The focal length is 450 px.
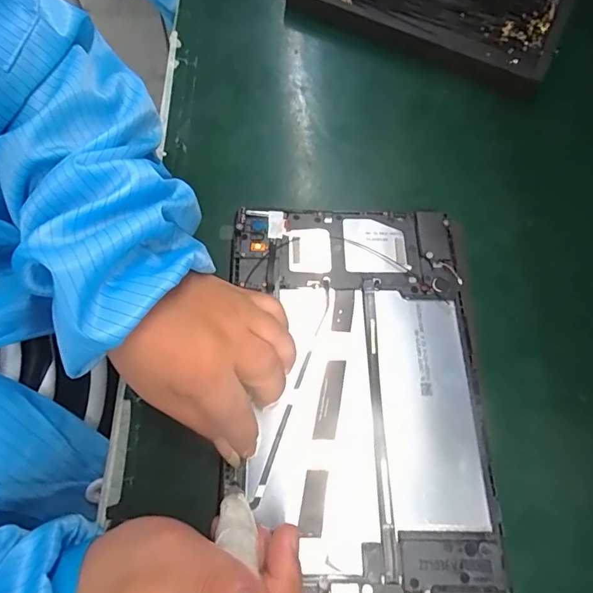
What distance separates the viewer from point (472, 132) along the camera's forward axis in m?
0.379

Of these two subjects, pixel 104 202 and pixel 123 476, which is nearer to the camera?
pixel 104 202

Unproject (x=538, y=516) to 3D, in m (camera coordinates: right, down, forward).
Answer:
(0.141, 0.127, 0.284)

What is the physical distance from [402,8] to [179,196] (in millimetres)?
321

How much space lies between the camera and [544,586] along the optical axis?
272 mm

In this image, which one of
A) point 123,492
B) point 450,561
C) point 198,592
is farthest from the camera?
point 123,492

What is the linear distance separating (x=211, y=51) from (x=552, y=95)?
295 millimetres

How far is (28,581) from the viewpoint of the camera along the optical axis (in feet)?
0.656

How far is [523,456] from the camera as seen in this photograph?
29.7cm

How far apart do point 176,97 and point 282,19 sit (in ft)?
0.463

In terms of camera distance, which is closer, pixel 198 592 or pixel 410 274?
pixel 198 592

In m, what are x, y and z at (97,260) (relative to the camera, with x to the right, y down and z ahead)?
(-0.090, -0.017, 0.200)

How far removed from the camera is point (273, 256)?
30.6 cm

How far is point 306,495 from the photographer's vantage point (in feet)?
0.844

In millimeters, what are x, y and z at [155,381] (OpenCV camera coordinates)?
(-71, 42, 231)

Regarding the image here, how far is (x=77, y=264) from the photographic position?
0.195m

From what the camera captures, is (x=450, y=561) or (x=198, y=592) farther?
(x=450, y=561)

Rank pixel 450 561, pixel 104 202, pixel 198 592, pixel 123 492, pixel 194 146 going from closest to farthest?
1. pixel 198 592
2. pixel 104 202
3. pixel 450 561
4. pixel 123 492
5. pixel 194 146

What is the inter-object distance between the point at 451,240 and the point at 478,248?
0.140ft

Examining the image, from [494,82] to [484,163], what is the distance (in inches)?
3.20

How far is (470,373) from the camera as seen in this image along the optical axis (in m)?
0.289

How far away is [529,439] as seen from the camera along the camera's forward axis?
30.1cm

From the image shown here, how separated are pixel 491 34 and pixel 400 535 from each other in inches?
16.49
